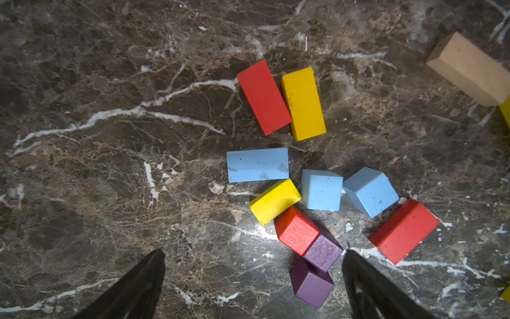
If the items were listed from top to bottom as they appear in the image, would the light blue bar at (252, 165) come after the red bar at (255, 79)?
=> yes
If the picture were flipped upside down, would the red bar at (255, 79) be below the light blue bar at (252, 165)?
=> yes
